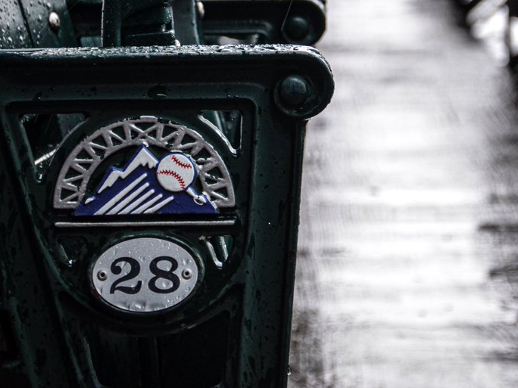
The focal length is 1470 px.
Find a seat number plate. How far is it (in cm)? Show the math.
Location: (144, 274)
Opposite edges: (92, 278), (198, 271)
Span in pixels = √((198 - 92)² + (278 - 271)²) = 106 px
Physical span ≈ 7.0 cm
Distance = focal length · physical span / span in pixels = 1470 · 7.0 / 106 = 97.1 cm
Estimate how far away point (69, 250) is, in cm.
98.3
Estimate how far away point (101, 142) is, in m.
0.937
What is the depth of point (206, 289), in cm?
97.2
